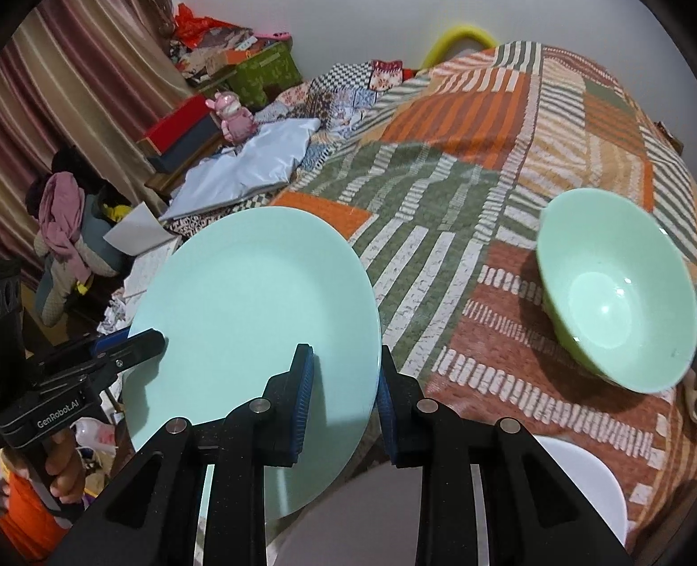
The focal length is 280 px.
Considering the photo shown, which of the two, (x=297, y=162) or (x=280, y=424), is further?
(x=297, y=162)

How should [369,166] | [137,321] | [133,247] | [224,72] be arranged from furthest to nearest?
[224,72] → [133,247] → [369,166] → [137,321]

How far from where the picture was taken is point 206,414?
0.405ft

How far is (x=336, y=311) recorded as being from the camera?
0.396ft

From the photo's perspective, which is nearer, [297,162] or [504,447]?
[504,447]

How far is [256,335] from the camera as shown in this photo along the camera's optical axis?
140mm

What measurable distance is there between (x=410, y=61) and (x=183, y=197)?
129.6 centimetres

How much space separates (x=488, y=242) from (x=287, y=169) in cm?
46.4

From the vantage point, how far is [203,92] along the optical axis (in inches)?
43.47

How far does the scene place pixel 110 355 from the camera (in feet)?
0.391

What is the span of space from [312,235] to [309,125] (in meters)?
0.711

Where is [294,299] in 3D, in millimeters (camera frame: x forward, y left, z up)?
(138, 28, -8)

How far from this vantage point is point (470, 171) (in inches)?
9.89

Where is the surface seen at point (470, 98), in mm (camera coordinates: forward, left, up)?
(298, -175, 260)

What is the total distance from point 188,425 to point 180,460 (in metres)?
0.014

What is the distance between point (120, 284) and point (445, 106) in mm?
1097

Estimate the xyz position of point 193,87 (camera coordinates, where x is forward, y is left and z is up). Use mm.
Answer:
(1089, 867, 1125)

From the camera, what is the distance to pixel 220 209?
60.1 cm

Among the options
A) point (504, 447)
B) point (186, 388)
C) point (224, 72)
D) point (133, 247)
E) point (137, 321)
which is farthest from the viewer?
point (224, 72)

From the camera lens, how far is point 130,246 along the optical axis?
55.7 cm

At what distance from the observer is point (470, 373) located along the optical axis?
0.140 metres

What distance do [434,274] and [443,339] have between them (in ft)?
0.166
